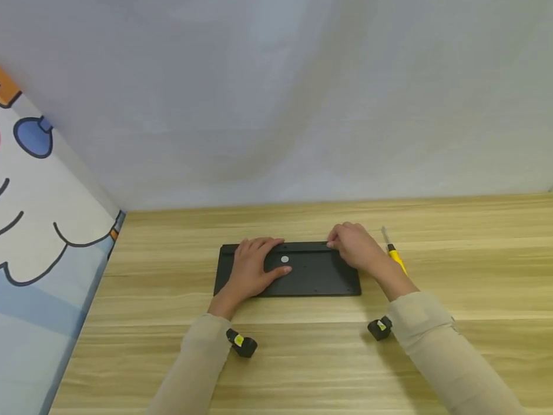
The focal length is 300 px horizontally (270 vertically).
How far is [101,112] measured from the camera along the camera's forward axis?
54.8cm

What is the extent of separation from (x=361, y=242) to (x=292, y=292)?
172 mm

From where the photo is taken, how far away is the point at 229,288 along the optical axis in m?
0.52

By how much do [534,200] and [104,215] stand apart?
954mm

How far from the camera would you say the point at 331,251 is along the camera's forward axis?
62.5cm

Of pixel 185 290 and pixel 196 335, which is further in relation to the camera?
pixel 185 290

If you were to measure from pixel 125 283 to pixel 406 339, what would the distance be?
0.54 metres

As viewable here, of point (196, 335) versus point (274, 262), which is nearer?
point (196, 335)

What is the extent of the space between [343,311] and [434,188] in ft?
1.19

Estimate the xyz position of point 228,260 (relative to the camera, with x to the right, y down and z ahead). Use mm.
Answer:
(-100, 122, 629)

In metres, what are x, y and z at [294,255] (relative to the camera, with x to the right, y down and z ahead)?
(0.038, 0.110, 0.621)

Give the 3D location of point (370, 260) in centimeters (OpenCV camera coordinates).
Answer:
(15.9, 9.9, 50.3)

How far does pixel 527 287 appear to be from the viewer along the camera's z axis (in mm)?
547

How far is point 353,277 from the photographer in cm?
58.3

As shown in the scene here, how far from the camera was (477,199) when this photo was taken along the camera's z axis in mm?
669

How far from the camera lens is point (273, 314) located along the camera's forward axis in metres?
0.56

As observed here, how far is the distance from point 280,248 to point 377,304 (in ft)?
0.71

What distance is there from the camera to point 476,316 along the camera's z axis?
0.52 meters

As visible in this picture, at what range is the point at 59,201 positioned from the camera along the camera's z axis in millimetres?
563

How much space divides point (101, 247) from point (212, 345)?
0.40 metres
